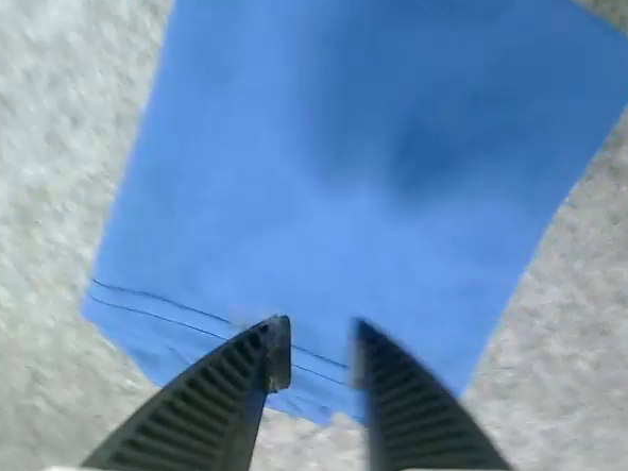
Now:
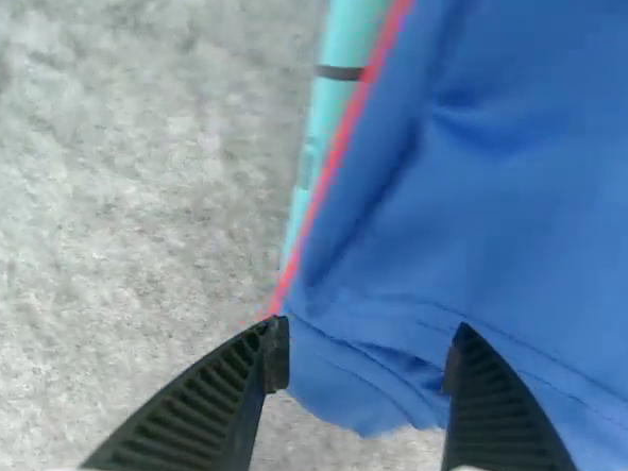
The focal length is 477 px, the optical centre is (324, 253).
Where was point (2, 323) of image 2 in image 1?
[516, 376]
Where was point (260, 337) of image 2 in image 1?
on the gripper
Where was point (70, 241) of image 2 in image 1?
[607, 262]
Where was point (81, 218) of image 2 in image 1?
[622, 231]
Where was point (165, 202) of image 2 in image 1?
out of view
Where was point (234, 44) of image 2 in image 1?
out of view
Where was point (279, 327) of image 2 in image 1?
on the gripper
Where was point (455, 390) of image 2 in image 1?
on the gripper
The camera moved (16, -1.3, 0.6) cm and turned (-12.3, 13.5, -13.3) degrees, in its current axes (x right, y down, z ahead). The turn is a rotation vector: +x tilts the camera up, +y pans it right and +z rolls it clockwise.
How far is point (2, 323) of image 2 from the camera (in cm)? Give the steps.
Same point in image 1: (516, 376)
Lens distortion: small
Corrected for the turn = (516, 376) rotated by (12.3, -13.5, 13.3) degrees = (372, 292)
Parallax in x = 372 - 2 = 370 px
Pixels from centre = 372 - 324 = 48 px
Depth = (focal length · move right - pixels from centre · move ahead) / parallax = (477 · 16 - 48 · 0.6) / 370 = (7632 - 28.8) / 370 = 7603.2 / 370 = 20.5 cm
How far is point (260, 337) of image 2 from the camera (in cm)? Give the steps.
Same point in image 1: it moves with the camera, so can't triangulate
Depth ≈ 12.2 cm
